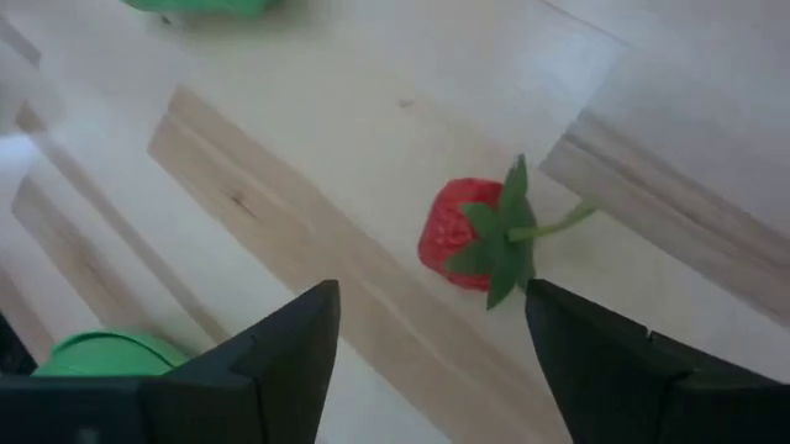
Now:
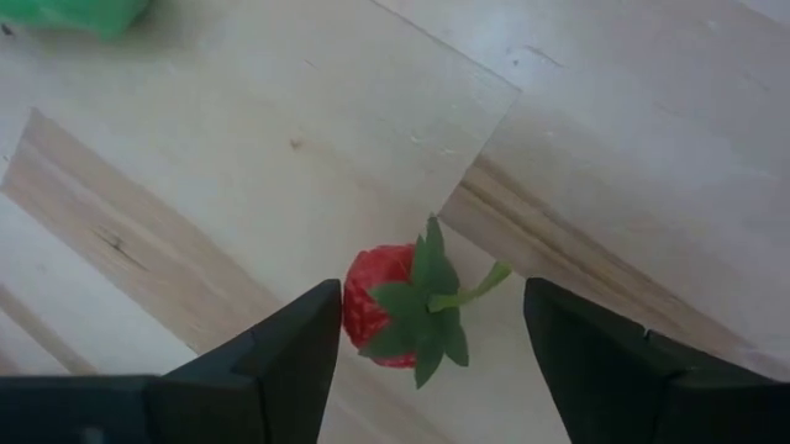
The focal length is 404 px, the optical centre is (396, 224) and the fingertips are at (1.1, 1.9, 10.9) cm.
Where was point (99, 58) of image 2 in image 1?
[238, 39]
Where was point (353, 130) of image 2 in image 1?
[460, 89]
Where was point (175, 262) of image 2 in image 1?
[286, 212]
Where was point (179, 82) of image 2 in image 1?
[307, 55]
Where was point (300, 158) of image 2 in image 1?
[408, 117]
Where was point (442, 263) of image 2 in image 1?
[523, 203]
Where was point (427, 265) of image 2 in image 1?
[510, 202]
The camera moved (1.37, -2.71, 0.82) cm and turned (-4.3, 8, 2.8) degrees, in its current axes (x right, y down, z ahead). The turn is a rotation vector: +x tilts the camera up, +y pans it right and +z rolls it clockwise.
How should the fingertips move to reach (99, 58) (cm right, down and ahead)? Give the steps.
In image 1: (238, 39)
Lens distortion: small
Corrected for the turn = (238, 39) rotated by (4.3, -8, -2.8) degrees = (150, -4)
Parallax in y = -4 - 58 = -62 px
Pixels from centre = -4 - 224 = -228 px
Depth = (focal length * move down - pixels from centre * move ahead) / parallax = (404 * (-2.71) - (-228) * 0.82) / (-62) = (-1094.84 - (-186.96)) / (-62) = -907.88 / (-62) = 14.6 cm
Right of the camera ≈ -10.9 cm
Down from the camera ≈ -6.1 cm
Offset = (right, down, depth) - fingertips = (-10.9, -6.1, 14.6) - (1.1, 1.9, 10.9) = (-12.0, -8.0, 3.7) cm
Between the fingers? no
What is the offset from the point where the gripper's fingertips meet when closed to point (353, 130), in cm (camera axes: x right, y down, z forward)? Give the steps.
In image 1: (460, 89)
Lens distortion: small
Corrected for the turn = (460, 89) rotated by (4.3, -8, -2.8) degrees = (397, 54)
Parallax in y = 54 - 130 = -76 px
Pixels from centre = 54 - 224 = -170 px
Depth = (focal length * move down - pixels from centre * move ahead) / parallax = (404 * (-2.71) - (-170) * 0.82) / (-76) = (-1094.84 - (-139.4)) / (-76) = -955.44 / (-76) = 12.6 cm
Right of the camera = (x - centre x) * depth / focal length = (353 - 396) * 12.6 / 404 = -1.3 cm
Down from the camera = (y - centre y) * depth / focal length = (130 - 224) * 12.6 / 404 = -2.9 cm
Offset = (right, down, depth) - fingertips = (-1.3, -2.9, 12.6) - (1.1, 1.9, 10.9) = (-2.4, -4.8, 1.7) cm
Between the fingers? no
